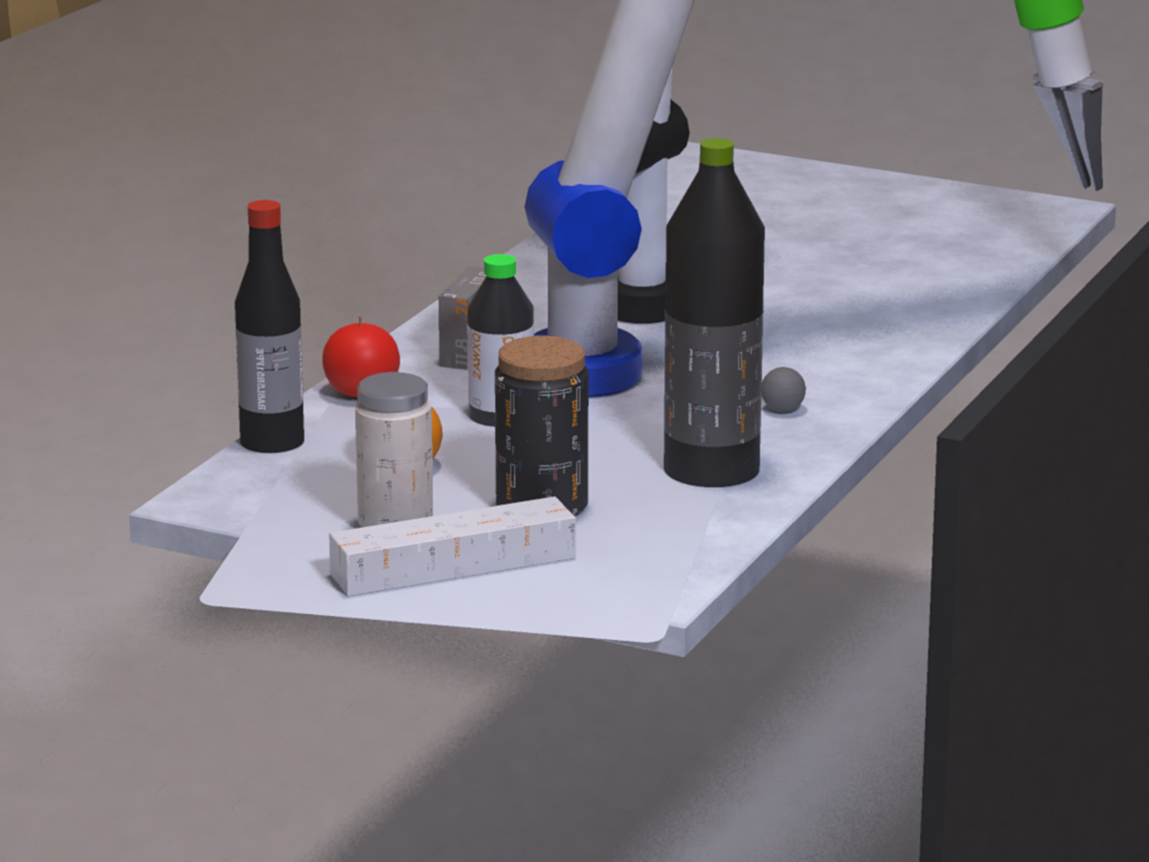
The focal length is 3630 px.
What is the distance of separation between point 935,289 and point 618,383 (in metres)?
0.438

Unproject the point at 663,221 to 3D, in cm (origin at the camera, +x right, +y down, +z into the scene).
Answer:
(8.9, -20.9, 363.3)

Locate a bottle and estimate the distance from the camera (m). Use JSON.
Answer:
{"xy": [713, 328], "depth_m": 3.212}

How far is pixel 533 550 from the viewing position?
122.50 inches

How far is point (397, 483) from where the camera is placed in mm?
3143

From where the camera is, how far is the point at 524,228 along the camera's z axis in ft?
18.857

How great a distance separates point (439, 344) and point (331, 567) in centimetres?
49.0

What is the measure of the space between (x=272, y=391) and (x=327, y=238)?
7.886ft

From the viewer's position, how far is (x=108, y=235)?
18.764ft

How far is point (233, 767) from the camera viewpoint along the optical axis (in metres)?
4.082

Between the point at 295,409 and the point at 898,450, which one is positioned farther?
the point at 898,450

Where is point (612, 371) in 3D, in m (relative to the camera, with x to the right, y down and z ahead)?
(0.036, -0.057, 3.463)

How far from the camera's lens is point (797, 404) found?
134.71 inches

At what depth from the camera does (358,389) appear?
3.136 metres

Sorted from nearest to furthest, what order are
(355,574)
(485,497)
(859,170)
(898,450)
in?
(355,574) < (485,497) < (859,170) < (898,450)

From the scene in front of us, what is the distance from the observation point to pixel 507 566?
3108mm

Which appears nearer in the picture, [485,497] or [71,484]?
[485,497]

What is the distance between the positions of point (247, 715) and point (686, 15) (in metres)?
1.188
